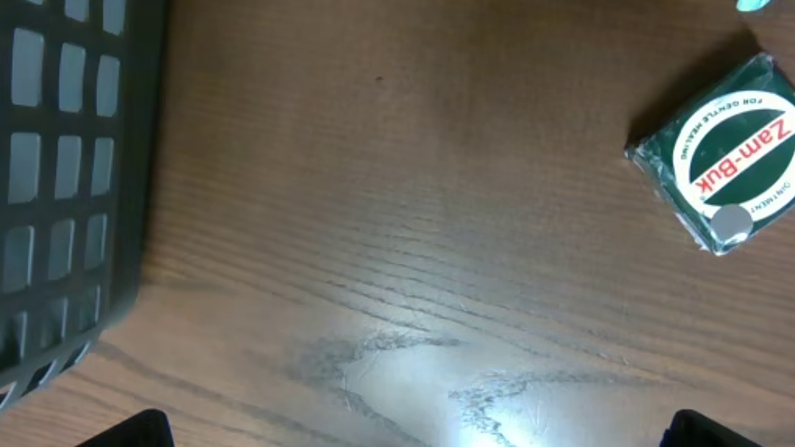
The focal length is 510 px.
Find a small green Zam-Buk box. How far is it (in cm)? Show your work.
Pixel: (744, 153)
Edges: (695, 100), (780, 215)
Span in pixels = sqrt((780 - 695)**2 + (215 - 100)**2) = 143 px
Physical span ~ 6.1 cm
Distance = focal length * physical span / span in pixels = 510 * 6.1 / 143 = 21.8 cm
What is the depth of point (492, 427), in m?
0.28
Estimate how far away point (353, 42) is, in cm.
25.9
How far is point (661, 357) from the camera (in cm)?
25.9
